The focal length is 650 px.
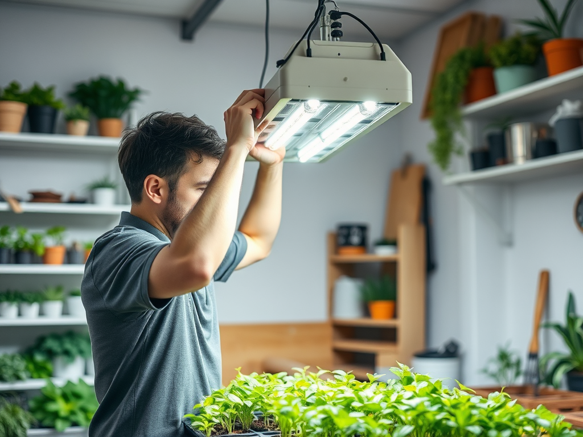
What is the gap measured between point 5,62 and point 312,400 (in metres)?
3.29

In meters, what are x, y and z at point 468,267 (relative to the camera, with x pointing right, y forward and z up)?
(0.98, 3.59, -0.27)

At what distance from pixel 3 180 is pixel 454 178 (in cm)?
253

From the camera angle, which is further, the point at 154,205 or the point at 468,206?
the point at 468,206

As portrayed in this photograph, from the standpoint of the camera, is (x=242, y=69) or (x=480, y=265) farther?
(x=242, y=69)

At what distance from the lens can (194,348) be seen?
4.74 feet

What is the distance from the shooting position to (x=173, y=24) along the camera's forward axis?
4.09m

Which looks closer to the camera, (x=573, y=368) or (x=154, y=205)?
(x=154, y=205)

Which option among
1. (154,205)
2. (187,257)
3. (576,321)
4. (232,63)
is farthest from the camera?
(232,63)

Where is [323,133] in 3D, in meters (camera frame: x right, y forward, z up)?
(0.07, 1.36, 0.18)

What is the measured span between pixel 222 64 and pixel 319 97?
125 inches

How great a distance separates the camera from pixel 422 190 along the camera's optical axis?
4.11m

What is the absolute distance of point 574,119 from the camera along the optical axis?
274cm

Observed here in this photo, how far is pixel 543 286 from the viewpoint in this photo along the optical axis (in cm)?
317

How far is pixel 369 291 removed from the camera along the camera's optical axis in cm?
405

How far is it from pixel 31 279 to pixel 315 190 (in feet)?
6.06

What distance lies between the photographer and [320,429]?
3.66 ft

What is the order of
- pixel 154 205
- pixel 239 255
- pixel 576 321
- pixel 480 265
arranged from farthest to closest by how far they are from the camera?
pixel 480 265 → pixel 576 321 → pixel 239 255 → pixel 154 205

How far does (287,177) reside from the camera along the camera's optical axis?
4.24 m

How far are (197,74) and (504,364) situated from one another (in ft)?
8.20

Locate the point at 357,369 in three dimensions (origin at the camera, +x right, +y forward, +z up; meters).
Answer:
(0.42, 4.09, -0.95)

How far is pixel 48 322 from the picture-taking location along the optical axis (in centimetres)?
348

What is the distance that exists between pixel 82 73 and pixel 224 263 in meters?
2.60
